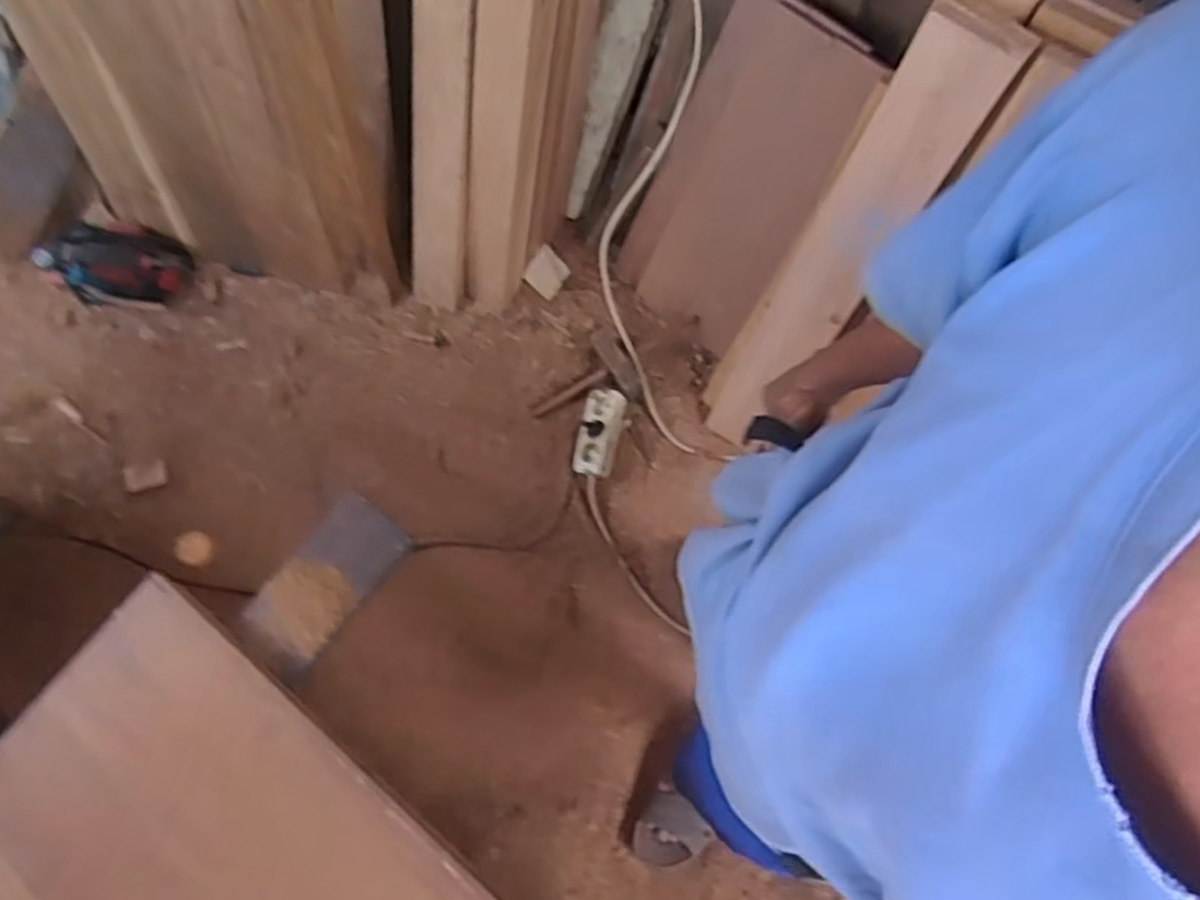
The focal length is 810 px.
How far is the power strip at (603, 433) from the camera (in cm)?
144.6
